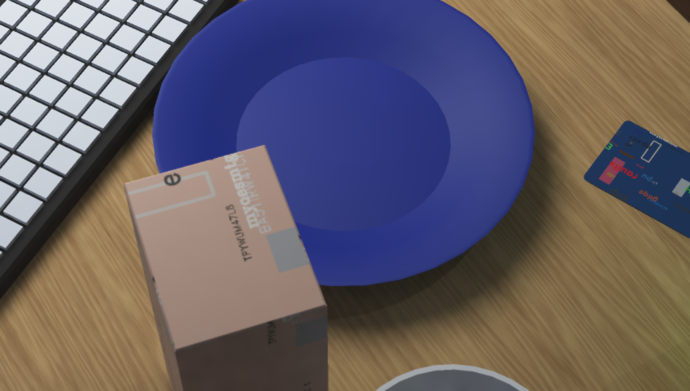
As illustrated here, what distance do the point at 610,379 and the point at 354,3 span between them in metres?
0.288

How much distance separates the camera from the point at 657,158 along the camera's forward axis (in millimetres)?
806

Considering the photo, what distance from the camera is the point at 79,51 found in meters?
0.829

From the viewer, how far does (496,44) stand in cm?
82.5

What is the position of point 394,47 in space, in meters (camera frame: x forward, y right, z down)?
(0.844, 0.031, -0.093)

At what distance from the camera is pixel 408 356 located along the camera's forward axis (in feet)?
2.405

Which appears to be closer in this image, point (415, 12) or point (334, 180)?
point (334, 180)

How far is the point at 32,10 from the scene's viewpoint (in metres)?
0.852

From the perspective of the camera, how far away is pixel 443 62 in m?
0.834

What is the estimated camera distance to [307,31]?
0.847 m

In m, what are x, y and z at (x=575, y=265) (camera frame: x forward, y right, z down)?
(0.766, 0.131, 0.040)

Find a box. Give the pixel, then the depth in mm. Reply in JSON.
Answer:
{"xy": [229, 278], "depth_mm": 552}

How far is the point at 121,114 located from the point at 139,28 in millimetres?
66

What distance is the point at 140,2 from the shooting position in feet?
2.808

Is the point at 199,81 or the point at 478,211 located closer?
the point at 478,211

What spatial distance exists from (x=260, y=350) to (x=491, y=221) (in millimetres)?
234

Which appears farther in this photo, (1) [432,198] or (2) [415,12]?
(2) [415,12]

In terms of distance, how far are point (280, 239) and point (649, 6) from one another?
40.9cm
